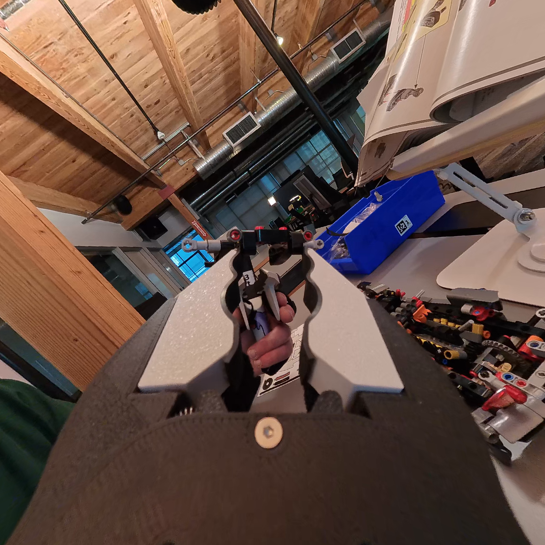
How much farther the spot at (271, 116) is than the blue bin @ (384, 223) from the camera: 157.4 inches.
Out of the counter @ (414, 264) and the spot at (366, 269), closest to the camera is the counter @ (414, 264).
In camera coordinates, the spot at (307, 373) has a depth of 3.0 inches.
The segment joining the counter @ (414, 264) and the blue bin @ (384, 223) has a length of 4.8 inches.
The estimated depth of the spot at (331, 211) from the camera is 117.9 inches.
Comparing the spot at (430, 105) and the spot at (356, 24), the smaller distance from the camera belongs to the spot at (430, 105).
